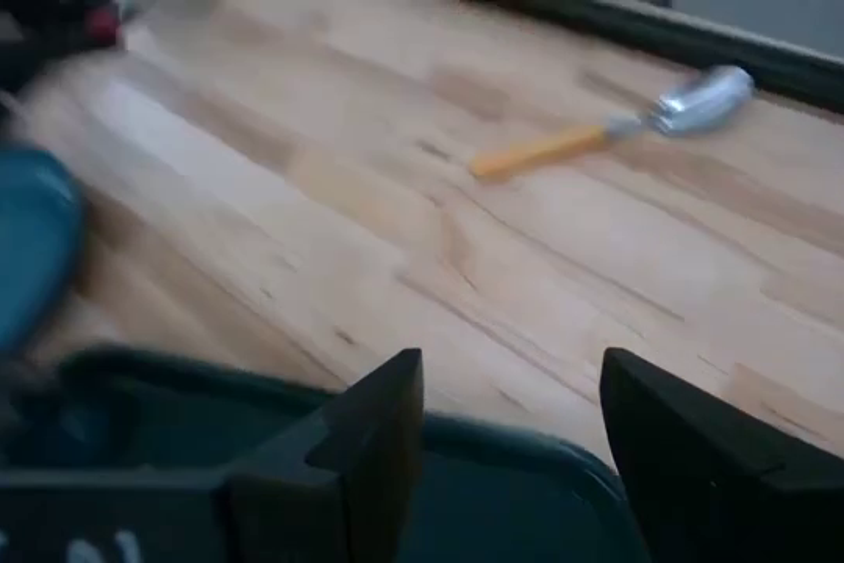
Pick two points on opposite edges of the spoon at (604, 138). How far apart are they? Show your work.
Physical span: about 17.9 cm
Edge pixels: (497, 179), (752, 84)
Span in the image = sqrt((752 - 497)^2 + (179 - 84)^2) = 272 px
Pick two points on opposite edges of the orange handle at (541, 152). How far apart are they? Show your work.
Physical span: about 10.0 cm
Edge pixels: (472, 172), (605, 134)
Span in the image = sqrt((605 - 472)^2 + (172 - 134)^2) = 138 px
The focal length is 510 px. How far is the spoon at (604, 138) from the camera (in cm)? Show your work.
Distance = focal length * physical span / span in the image = 510 * 17.9 / 272 = 33.6 cm
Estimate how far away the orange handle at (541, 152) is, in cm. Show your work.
Distance = focal length * physical span / span in the image = 510 * 10.0 / 138 = 37.0 cm
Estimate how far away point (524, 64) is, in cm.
41.0
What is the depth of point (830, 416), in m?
0.264
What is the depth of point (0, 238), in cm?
48.1
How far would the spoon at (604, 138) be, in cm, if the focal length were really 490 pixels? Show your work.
Distance = focal length * physical span / span in the image = 490 * 17.9 / 272 = 32.2 cm
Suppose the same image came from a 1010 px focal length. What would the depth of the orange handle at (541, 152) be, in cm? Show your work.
Distance = focal length * physical span / span in the image = 1010 * 10.0 / 138 = 73.2 cm
